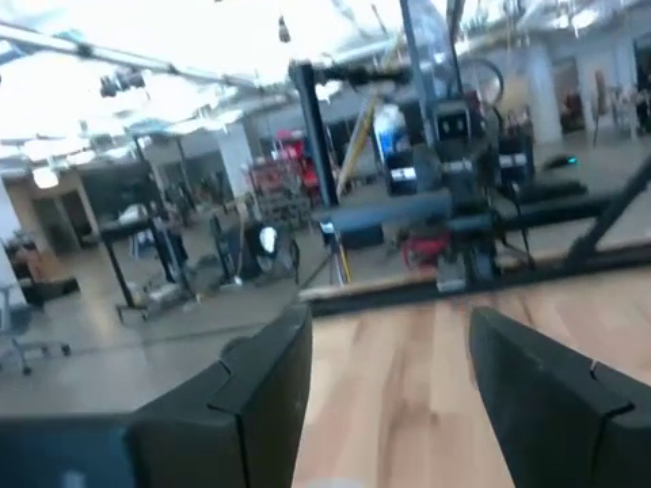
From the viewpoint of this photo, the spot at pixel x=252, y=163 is 3632 mm away.
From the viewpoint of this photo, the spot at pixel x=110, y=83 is 3791 mm away.
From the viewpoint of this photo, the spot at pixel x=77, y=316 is 3749 mm away.
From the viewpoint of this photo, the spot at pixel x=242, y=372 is 72 mm away.
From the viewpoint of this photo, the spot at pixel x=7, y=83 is 3759 mm away.
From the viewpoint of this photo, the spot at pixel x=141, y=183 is 3685 mm away.
